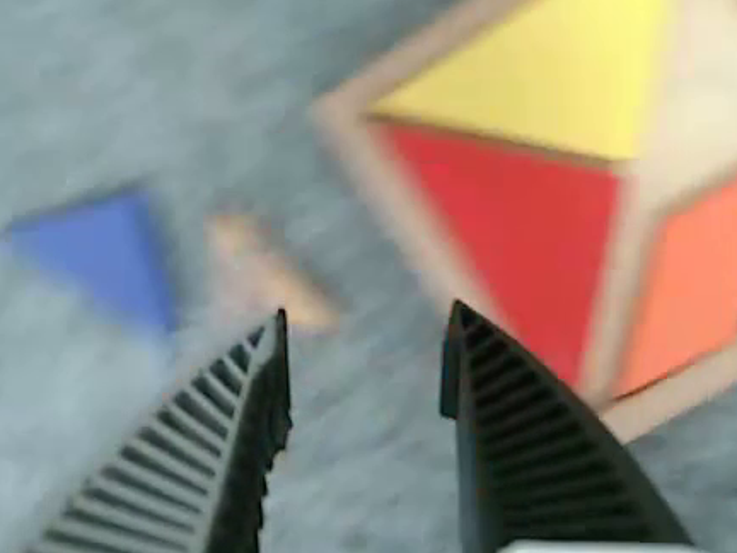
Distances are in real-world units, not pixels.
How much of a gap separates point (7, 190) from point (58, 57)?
41 millimetres

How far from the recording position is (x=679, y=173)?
196 millimetres

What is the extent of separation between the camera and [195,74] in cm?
21.0

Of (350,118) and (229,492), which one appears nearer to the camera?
(229,492)

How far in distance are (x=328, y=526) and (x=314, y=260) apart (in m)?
0.07

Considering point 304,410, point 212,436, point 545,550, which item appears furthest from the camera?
point 304,410

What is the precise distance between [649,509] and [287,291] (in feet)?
0.43

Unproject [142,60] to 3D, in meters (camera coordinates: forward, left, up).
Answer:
(0.212, 0.063, 0.060)

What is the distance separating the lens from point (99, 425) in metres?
0.22

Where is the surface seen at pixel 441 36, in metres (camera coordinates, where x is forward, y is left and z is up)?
(0.194, -0.018, 0.061)

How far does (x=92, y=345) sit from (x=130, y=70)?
78 mm

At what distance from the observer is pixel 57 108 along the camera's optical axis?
0.710 ft

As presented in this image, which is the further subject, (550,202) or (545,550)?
(550,202)

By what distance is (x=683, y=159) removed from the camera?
0.643ft

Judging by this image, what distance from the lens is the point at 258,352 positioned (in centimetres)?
11.4

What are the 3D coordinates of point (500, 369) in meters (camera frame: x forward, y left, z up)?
(0.114, -0.019, -0.014)

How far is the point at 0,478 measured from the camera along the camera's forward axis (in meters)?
0.23

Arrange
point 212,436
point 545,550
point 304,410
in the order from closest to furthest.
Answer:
point 545,550, point 212,436, point 304,410

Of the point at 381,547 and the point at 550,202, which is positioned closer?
the point at 550,202

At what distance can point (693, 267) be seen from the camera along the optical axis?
0.643 feet

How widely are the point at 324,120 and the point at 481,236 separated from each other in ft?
0.17

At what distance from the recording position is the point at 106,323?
8.63 inches

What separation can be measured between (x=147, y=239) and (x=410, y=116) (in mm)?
78
